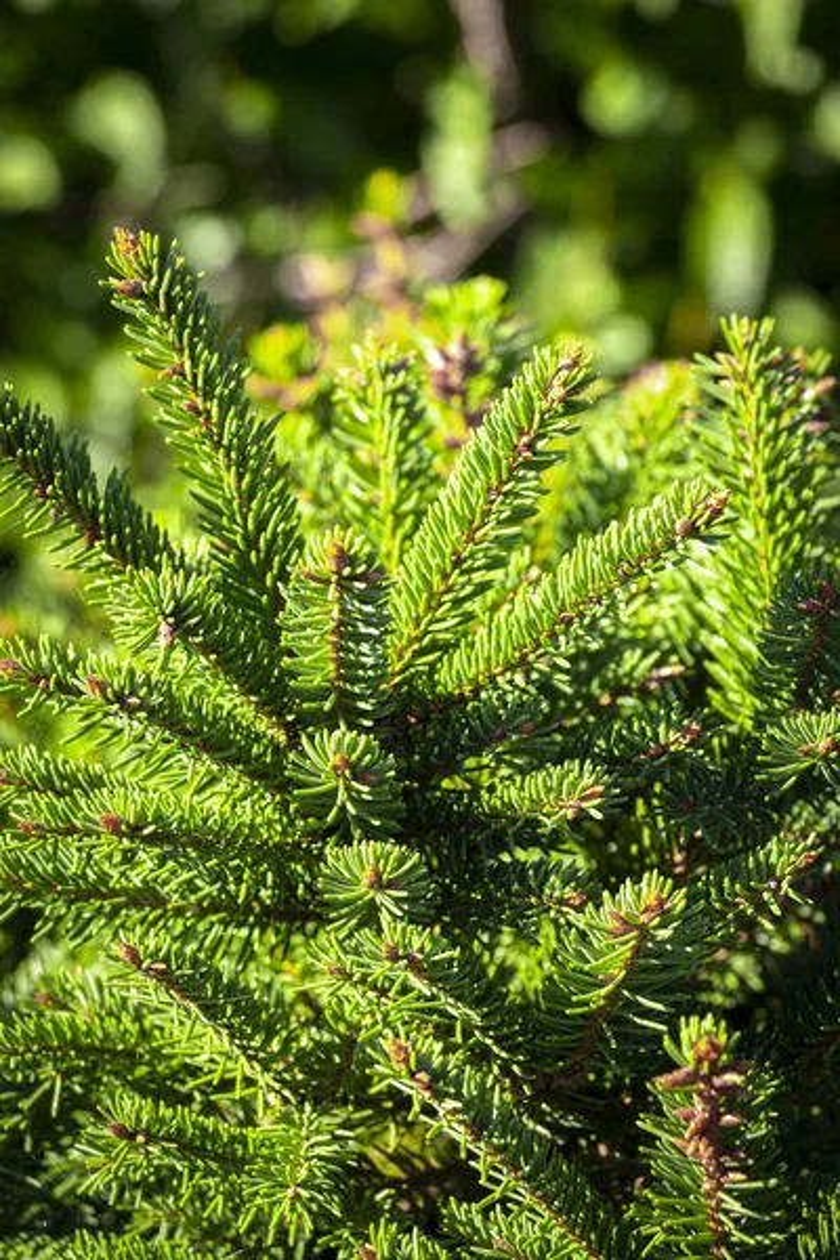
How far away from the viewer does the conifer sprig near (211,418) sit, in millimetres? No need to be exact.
476
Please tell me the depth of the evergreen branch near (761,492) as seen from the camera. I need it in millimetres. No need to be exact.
534
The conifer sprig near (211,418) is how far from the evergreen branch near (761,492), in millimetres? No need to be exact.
147
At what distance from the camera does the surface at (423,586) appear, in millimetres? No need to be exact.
481
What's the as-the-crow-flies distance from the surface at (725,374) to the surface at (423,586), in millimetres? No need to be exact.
120
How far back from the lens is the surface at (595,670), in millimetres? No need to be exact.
549
